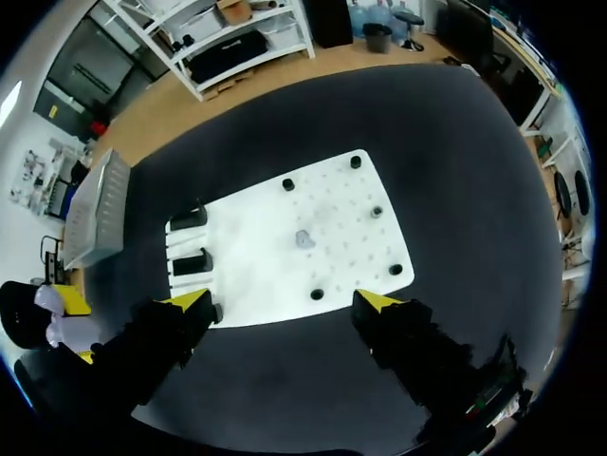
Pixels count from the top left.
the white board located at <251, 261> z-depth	21.8 cm
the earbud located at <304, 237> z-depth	19.7 cm
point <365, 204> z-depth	20.2 cm
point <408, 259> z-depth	17.6 cm
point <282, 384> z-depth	17.7 cm
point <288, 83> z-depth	133.7 cm
